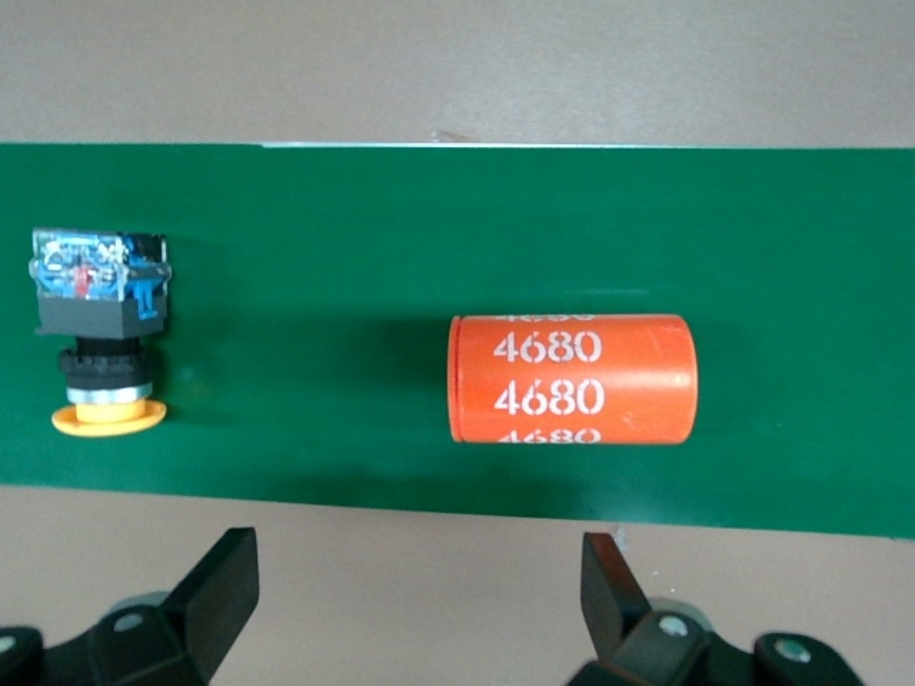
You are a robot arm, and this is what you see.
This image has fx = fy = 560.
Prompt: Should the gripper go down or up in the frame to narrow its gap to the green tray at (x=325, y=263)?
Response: up

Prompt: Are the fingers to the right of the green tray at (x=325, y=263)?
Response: yes

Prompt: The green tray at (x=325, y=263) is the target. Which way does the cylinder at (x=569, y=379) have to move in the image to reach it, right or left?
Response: left

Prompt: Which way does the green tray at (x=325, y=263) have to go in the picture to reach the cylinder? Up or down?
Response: down

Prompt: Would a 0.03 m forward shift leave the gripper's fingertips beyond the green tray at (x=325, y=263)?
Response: no

